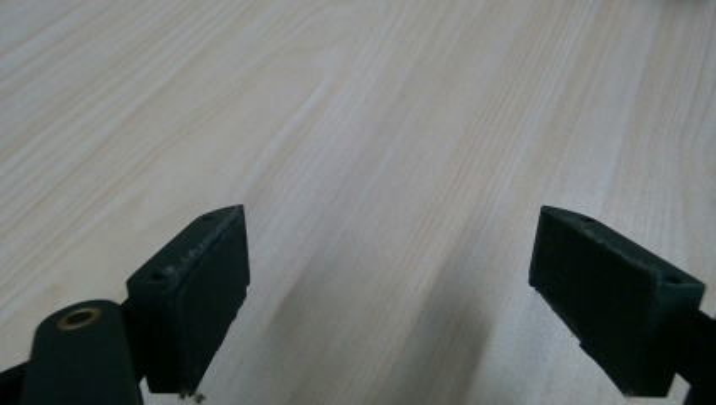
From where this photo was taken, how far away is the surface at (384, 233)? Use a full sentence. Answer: The distance between the lens and the surface at (384, 233) is 0.132 m.
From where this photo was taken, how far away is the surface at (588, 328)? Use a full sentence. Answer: The distance between the lens and the surface at (588, 328) is 0.079 m.
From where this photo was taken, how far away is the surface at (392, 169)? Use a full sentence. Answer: The distance between the lens and the surface at (392, 169) is 0.144 m.
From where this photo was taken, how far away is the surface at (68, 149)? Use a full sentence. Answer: The distance between the lens and the surface at (68, 149) is 0.148 m.
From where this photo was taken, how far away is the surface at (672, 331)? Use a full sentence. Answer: The distance between the lens and the surface at (672, 331) is 0.064 m.
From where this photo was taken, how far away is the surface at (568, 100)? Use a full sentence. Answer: The distance between the lens and the surface at (568, 100) is 0.159 m.
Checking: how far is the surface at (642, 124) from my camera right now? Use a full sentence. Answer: By my estimate, the surface at (642, 124) is 0.153 m from the camera.
